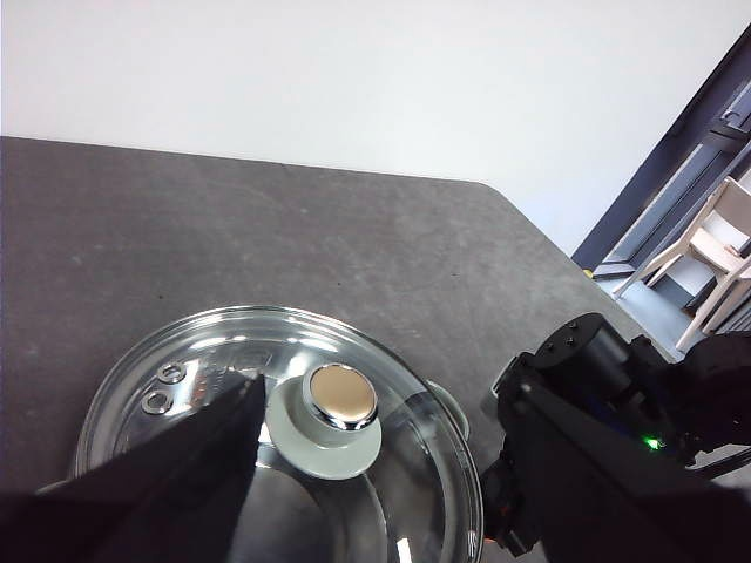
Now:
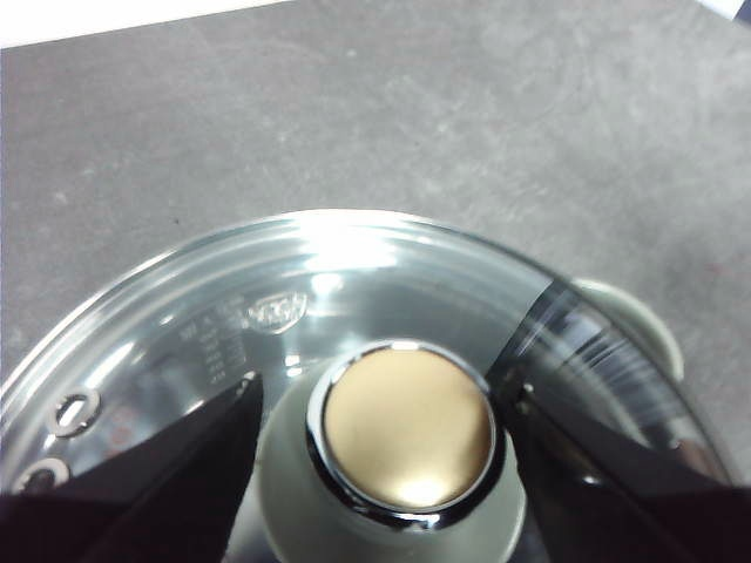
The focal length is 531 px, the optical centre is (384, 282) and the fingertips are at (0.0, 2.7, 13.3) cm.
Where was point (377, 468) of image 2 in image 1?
[331, 403]
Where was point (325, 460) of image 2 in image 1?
[312, 396]
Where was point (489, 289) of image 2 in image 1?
[379, 374]
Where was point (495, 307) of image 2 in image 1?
[381, 386]
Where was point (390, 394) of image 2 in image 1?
[338, 381]
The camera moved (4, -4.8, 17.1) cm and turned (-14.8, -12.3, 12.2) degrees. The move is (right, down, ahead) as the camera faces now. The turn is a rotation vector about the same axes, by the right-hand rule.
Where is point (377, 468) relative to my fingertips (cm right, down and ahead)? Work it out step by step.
Same point in image 1: (331, 403)
Lens distortion: small
Corrected for the turn = (331, 403) rotated by (14.8, 12.3, -12.2) degrees = (457, 261)
Disparity in y = 261 - 468 = -207 px
Pixels from centre = 261 - 282 = -21 px
Depth = (focal length * move down - pixels from centre * move ahead) / disparity = (531 * (-4.8) - (-21) * 17.1) / (-207) = (-2548.8 - (-359.1)) / (-207) = -2189.7 / (-207) = 10.6 cm
Right of the camera = (x - centre x) * depth / focal length = (377 - 384) * 10.6 / 531 = -0.1 cm
Down from the camera = (y - centre y) * depth / focal length = (468 - 282) * 10.6 / 531 = 3.7 cm
From the fingertips = (right, down, depth) - fingertips = (-0.1, 3.7, 10.6) - (0.0, 2.7, 13.3) = (-0.1, 1.0, -2.7) cm
Between the fingers? maybe
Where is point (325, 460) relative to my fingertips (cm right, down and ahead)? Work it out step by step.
Same point in image 1: (312, 396)
Lens distortion: small
Corrected for the turn = (312, 396) rotated by (14.8, 12.3, -12.2) degrees = (437, 258)
Disparity in y = 258 - 460 = -202 px
Pixels from centre = 258 - 282 = -24 px
Depth = (focal length * move down - pixels from centre * move ahead) / disparity = (531 * (-4.8) - (-24) * 17.1) / (-202) = (-2548.8 - (-410.4)) / (-202) = -2138.4 / (-202) = 10.6 cm
Right of the camera = (x - centre x) * depth / focal length = (325 - 384) * 10.6 / 531 = -1.2 cm
Down from the camera = (y - centre y) * depth / focal length = (460 - 282) * 10.6 / 531 = 3.6 cm
From the fingertips = (right, down, depth) - fingertips = (-1.2, 3.6, 10.6) - (0.0, 2.7, 13.3) = (-1.2, 0.9, -2.7) cm
Between the fingers? maybe
